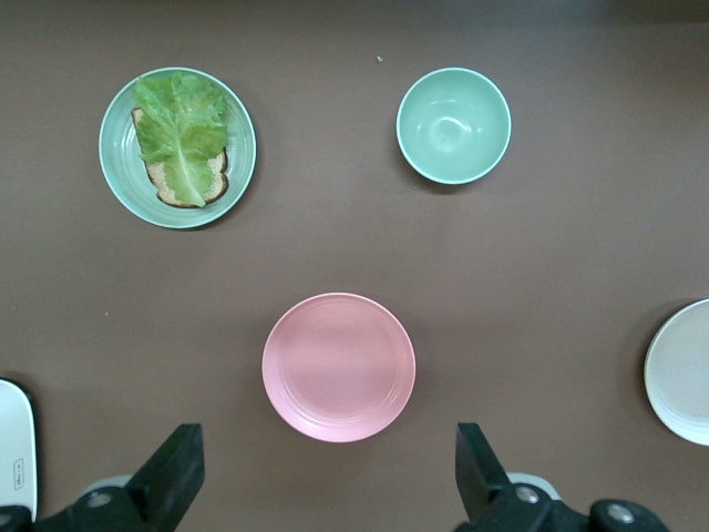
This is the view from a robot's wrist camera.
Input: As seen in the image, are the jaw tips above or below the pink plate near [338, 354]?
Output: below
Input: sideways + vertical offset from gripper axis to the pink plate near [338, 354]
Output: left by 1.6 centimetres, down by 8.3 centimetres
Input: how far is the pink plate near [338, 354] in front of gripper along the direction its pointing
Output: 39.9 centimetres
